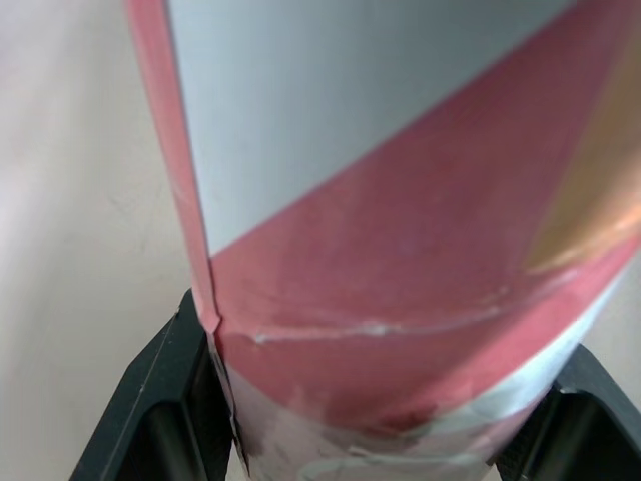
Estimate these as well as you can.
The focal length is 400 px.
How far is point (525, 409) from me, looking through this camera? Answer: 6.2 cm
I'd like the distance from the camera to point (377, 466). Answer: 6.1 cm
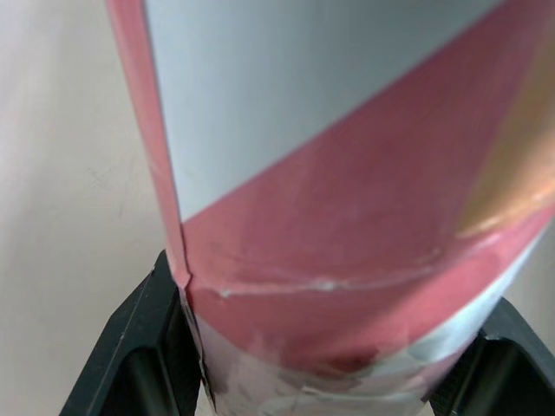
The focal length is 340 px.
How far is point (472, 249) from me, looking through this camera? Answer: 5.8 cm
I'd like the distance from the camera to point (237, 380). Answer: 6.4 cm
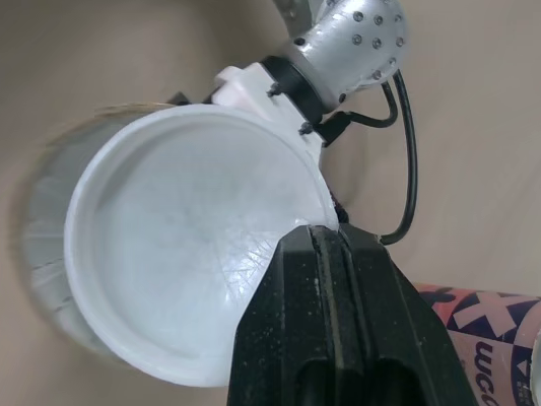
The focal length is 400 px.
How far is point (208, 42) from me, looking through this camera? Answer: 25.7 cm
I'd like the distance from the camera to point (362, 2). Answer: 20.1 cm
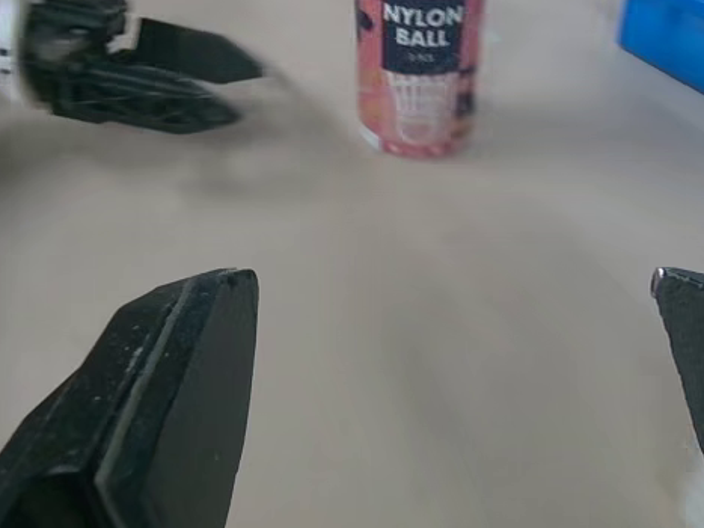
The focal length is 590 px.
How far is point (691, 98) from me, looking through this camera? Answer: 34.5 cm
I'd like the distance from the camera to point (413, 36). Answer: 27.0 cm
